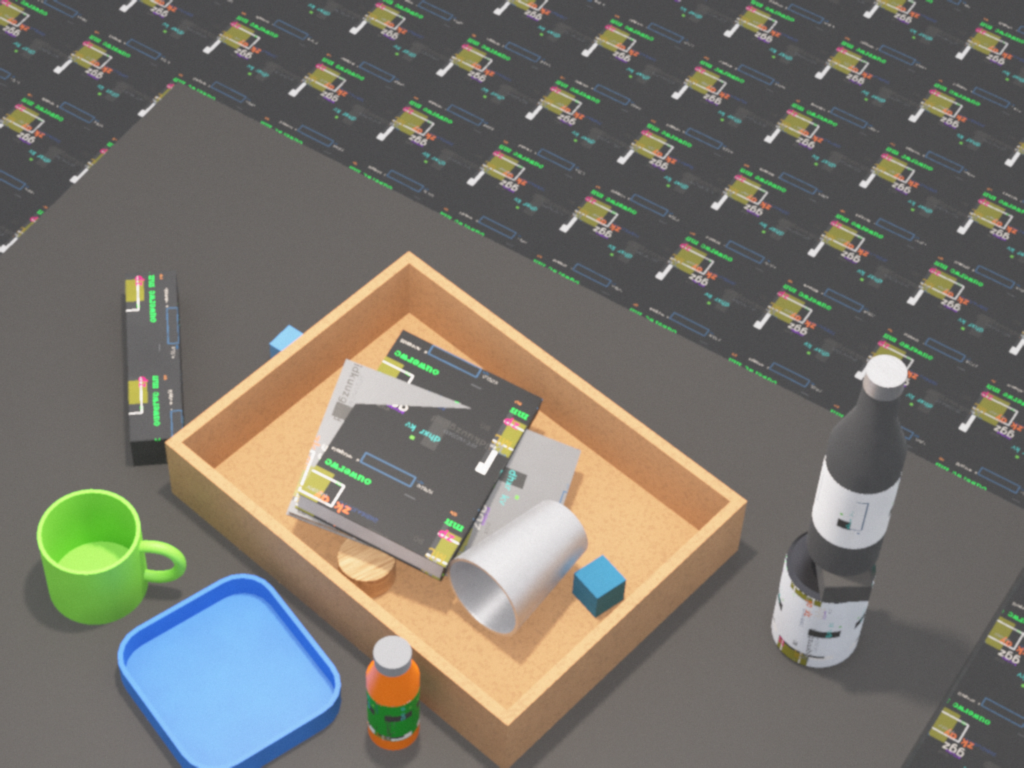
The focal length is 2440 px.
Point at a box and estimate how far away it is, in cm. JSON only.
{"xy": [153, 364], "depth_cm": 219.0}
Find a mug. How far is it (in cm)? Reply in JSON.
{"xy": [99, 557], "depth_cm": 210.5}
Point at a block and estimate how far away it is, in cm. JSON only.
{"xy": [599, 586], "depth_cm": 206.6}
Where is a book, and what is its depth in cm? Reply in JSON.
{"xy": [420, 458], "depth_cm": 209.3}
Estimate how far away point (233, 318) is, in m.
2.274
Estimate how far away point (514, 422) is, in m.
2.135
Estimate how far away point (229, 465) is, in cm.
216.9
